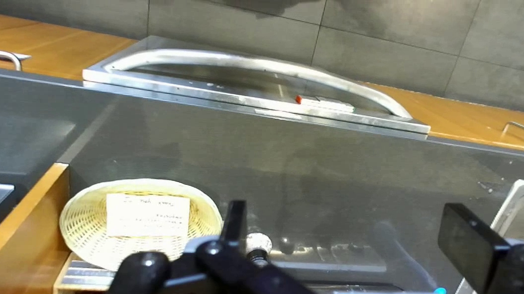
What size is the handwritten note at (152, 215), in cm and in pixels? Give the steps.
Actual size: about 12.4 cm
Opposite edges: (107, 214), (188, 216)
Size in pixels = sqrt((188 - 107)^2 + (216 - 214)^2) = 81 px
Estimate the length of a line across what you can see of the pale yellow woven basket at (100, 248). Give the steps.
Actual size: about 22.7 cm
Opposite edges: (62, 235), (216, 206)
Size in pixels = sqrt((216 - 62)^2 + (235 - 206)^2) = 157 px
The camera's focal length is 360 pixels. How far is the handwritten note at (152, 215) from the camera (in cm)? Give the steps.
Depth = focal length * actual size / size in pixels = 360 * 12.4 / 81 = 55.1 cm
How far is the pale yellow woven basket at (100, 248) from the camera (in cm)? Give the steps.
Depth = focal length * actual size / size in pixels = 360 * 22.7 / 157 = 52.1 cm
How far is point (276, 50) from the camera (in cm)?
136.9
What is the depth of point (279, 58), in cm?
139.8
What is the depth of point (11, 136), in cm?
51.7
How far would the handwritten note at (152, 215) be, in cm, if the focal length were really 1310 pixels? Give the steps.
Depth = focal length * actual size / size in pixels = 1310 * 12.4 / 81 = 200.5 cm
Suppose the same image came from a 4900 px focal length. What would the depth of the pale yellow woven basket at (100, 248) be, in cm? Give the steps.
Depth = focal length * actual size / size in pixels = 4900 * 22.7 / 157 = 708.5 cm
